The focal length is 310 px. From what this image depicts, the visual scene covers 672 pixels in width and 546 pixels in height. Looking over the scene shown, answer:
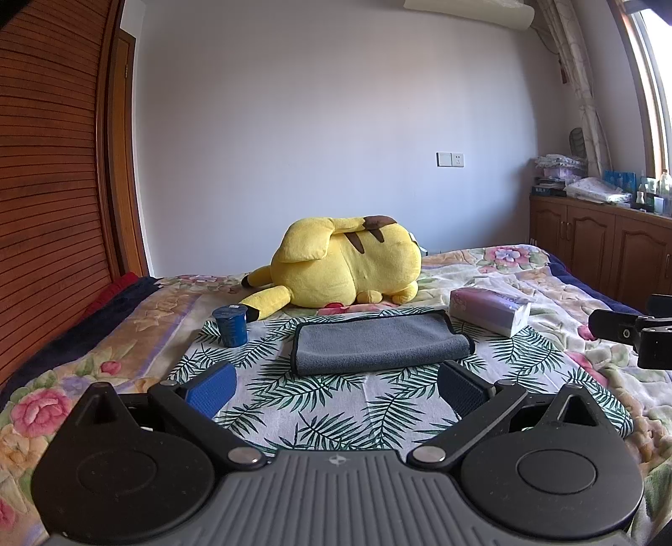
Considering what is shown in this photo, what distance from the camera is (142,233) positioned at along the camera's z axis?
1.63m

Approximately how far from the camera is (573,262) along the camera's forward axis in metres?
1.34

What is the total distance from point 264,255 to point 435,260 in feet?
3.52

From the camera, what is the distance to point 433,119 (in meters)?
1.54

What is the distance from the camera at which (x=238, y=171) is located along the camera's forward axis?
63.32 inches

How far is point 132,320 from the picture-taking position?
62.7 cm

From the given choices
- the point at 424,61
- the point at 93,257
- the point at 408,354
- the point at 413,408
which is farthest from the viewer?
the point at 424,61

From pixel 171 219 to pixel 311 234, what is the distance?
54.38 inches

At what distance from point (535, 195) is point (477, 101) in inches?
27.11

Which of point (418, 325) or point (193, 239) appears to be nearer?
point (418, 325)

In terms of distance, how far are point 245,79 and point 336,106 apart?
561 mm

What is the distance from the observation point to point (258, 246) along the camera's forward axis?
69.09 inches

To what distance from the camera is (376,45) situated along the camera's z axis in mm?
1387

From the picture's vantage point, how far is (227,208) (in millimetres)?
1674

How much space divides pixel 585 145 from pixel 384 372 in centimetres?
187.5

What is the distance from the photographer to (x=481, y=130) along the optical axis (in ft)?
5.11

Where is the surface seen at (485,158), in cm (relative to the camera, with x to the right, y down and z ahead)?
(87.5, -79.7, 160.9)

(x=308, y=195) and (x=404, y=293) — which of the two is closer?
(x=404, y=293)

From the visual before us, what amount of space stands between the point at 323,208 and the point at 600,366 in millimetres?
1534

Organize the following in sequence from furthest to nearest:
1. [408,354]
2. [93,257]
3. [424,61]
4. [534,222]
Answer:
[534,222]
[424,61]
[93,257]
[408,354]

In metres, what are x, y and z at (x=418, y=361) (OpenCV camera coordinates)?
(0.120, 0.107, 0.457)

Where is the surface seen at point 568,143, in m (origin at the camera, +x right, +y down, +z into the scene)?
(1.579, -1.014, 1.541)
